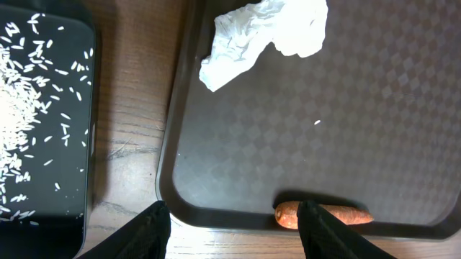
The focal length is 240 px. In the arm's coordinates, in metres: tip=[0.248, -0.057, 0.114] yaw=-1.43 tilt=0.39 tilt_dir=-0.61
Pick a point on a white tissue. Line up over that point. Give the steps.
White tissue: pixel (285, 22)
Going straight down, the gripper lands at: (194, 143)
Error right in the picture ≈ 0.066 m
Error up in the picture ≈ 0.100 m
Picture right, in the arm's axes = (cos(yaw), sin(yaw)) = (cos(-1.43), sin(-1.43)) = (0.140, -0.990)
Picture up, in the arm's axes = (-sin(yaw), cos(yaw)) = (0.990, 0.140)
Move = error right * picture right + error up * picture up = 0.066 * (0.140, -0.990) + 0.100 * (0.990, 0.140) = (0.108, -0.051) m
New position = tip + move = (0.248, -0.057) + (0.108, -0.051) = (0.356, -0.108) m
Distance to move = sqrt(0.108^2 + (-0.051)^2) = 0.119 m
Lined up before moving (within 0.02 m)? 0.119 >= 0.02, so no
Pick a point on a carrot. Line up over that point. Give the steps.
Carrot: pixel (353, 216)
Going straight down, the gripper lands at: (194, 143)
Error right in the picture ≈ 0.171 m
Error up in the picture ≈ -0.086 m
Picture right, in the arm's axes = (cos(yaw), sin(yaw)) = (cos(-1.43), sin(-1.43)) = (0.140, -0.990)
Picture up, in the arm's axes = (-sin(yaw), cos(yaw)) = (0.990, 0.140)
Move = error right * picture right + error up * picture up = 0.171 * (0.140, -0.990) + (-0.086) * (0.990, 0.140) = (-0.061, -0.181) m
New position = tip + move = (0.248, -0.057) + (-0.061, -0.181) = (0.187, -0.238) m
Distance to move = sqrt((-0.061)^2 + (-0.181)^2) = 0.191 m
Lined up before moving (within 0.02 m)? 0.191 >= 0.02, so no
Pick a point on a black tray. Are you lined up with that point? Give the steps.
Black tray: pixel (250, 158)
Going straight down, the gripper lands at: (194, 143)
Error right in the picture ≈ 0.055 m
Error up in the picture ≈ -0.017 m
Picture right, in the arm's axes = (cos(yaw), sin(yaw)) = (cos(-1.43), sin(-1.43)) = (0.140, -0.990)
Picture up, in the arm's axes = (-sin(yaw), cos(yaw)) = (0.990, 0.140)
Move = error right * picture right + error up * picture up = 0.055 * (0.140, -0.990) + (-0.017) * (0.990, 0.140) = (-0.009, -0.057) m
New position = tip + move = (0.248, -0.057) + (-0.009, -0.057) = (0.239, -0.114) m
Distance to move = sqrt((-0.009)^2 + (-0.057)^2) = 0.058 m
Lined up (within 0.02 m)? 0.058 >= 0.02, so no
